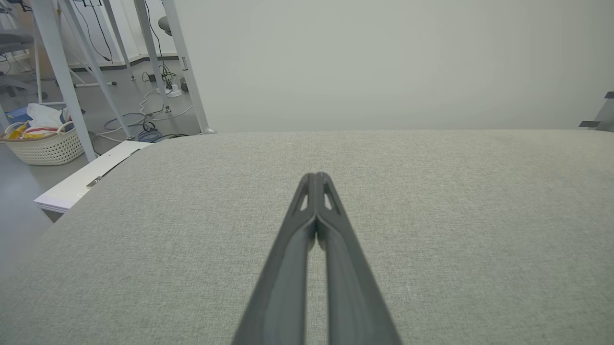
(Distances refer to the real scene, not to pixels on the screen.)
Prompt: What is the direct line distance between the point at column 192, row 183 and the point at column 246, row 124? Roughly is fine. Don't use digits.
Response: forty-two centimetres

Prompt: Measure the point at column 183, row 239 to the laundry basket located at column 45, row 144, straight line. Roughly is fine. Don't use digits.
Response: one hundred twenty-five centimetres

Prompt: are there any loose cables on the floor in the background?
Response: Yes, there are some dark cables on the floor at the upper left.

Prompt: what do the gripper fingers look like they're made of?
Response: Grey plastic, by the look of it

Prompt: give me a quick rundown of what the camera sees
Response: A grey two-finger gripper points out over a bare, speckled greyish-beige surface with a plain pale panel behind it. Off to the left there's a grey floor with a light-coloured basket of stuff, some metal legs or poles and tangled cables. Something dark pokes in at the right edge.

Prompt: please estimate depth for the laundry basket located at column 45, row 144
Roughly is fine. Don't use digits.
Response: ninety-seven centimetres

